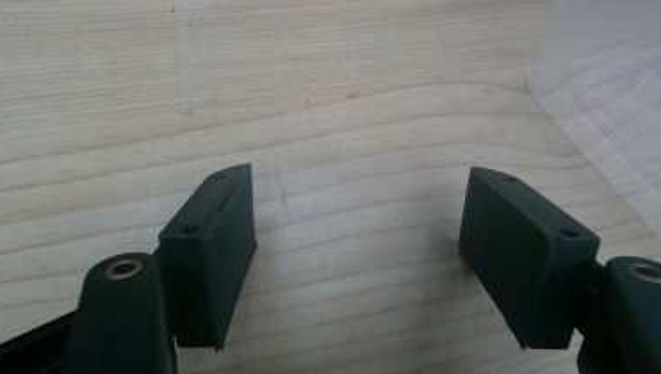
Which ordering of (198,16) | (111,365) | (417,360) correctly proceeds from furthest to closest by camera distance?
(198,16)
(417,360)
(111,365)

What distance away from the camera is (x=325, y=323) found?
0.319ft

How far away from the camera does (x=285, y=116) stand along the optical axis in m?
0.127

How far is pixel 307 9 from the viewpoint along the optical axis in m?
0.153

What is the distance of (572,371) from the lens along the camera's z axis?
0.094 meters

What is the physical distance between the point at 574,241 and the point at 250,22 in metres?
0.132

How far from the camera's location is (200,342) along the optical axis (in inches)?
2.68

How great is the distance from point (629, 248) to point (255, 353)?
10.7cm

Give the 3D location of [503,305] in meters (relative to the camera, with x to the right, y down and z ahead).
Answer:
(0.035, 0.024, 0.079)

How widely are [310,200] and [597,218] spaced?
8.4cm

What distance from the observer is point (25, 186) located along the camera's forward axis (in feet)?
0.368

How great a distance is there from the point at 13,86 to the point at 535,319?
0.557 feet

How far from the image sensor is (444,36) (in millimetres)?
148

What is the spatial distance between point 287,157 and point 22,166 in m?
0.082

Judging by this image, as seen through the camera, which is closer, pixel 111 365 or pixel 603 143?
pixel 111 365

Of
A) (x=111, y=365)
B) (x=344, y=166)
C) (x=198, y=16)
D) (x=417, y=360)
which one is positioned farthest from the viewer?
(x=198, y=16)

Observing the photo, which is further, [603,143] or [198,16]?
[198,16]

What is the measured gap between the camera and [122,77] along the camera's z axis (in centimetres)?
13.3

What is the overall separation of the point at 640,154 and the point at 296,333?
0.121m

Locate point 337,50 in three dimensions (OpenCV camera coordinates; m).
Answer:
(0.003, -0.051, 0.143)

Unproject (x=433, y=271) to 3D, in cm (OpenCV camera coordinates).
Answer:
(2.8, 2.3, 10.5)

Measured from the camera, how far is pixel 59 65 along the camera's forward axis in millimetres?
135

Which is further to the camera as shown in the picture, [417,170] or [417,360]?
[417,170]
